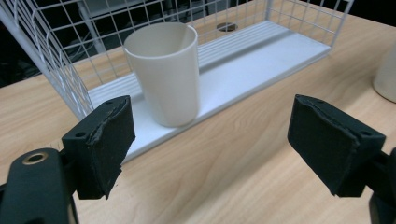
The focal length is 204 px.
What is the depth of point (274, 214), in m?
0.192
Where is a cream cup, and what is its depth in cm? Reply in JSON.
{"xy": [166, 74], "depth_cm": 19.2}
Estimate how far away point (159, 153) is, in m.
0.246
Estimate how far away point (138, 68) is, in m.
0.193
